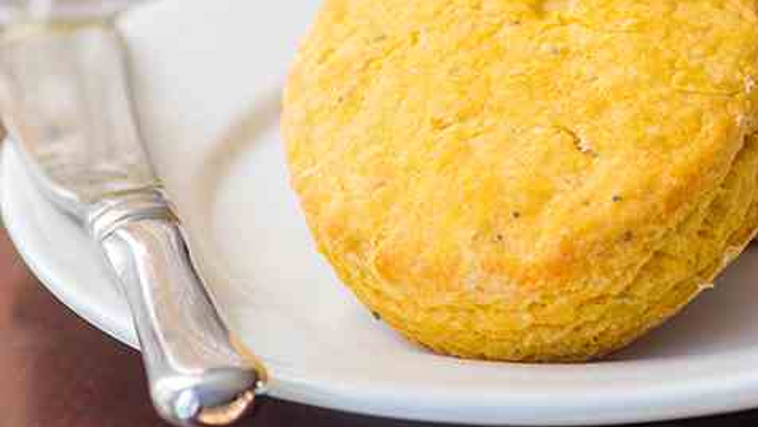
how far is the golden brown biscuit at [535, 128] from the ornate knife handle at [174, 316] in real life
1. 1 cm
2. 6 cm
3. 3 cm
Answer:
2
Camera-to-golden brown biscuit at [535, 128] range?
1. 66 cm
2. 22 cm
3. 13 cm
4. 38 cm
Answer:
4
